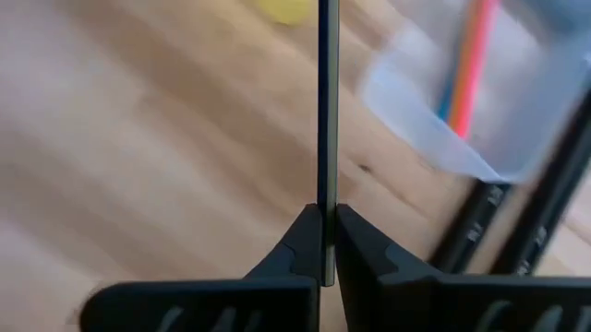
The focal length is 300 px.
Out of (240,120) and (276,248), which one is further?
(240,120)

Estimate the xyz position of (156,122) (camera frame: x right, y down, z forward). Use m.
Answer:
(-0.106, -0.033, 0.219)

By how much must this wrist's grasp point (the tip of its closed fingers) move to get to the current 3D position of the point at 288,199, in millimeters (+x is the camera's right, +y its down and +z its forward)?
(-20, 7, 127)

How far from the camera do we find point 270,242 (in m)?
0.231

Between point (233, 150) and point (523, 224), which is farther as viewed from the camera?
point (523, 224)

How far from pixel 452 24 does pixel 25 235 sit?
37.7 cm

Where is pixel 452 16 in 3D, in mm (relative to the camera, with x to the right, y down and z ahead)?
(139, -140, 273)

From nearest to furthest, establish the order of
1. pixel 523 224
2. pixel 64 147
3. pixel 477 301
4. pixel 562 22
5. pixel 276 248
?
pixel 477 301 < pixel 276 248 < pixel 64 147 < pixel 523 224 < pixel 562 22

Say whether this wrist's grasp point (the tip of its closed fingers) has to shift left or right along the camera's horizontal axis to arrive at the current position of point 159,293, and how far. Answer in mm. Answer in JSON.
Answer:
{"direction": "left", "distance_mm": 27}

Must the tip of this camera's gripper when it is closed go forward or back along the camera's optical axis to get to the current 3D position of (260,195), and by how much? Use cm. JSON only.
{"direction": "forward", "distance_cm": 12.2}

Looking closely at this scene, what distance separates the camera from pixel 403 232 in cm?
25.3

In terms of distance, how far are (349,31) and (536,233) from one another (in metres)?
0.237

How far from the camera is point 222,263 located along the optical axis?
223mm

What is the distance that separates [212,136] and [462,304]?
0.214 metres

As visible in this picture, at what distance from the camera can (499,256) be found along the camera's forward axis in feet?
0.814

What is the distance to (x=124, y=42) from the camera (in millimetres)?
217

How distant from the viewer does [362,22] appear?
25.7 centimetres

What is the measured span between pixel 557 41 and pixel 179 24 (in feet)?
1.136

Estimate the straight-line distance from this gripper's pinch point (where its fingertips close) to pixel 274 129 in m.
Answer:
0.140

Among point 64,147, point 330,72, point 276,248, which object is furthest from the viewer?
point 64,147

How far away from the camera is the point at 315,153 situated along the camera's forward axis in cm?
24.2

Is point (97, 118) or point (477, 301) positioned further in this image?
point (97, 118)

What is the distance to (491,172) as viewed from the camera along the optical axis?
27.2cm

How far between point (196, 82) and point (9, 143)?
0.129m

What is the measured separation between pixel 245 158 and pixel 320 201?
5.44 inches

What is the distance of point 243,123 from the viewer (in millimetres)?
232

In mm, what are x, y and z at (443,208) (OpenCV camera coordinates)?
(126, 36, 263)
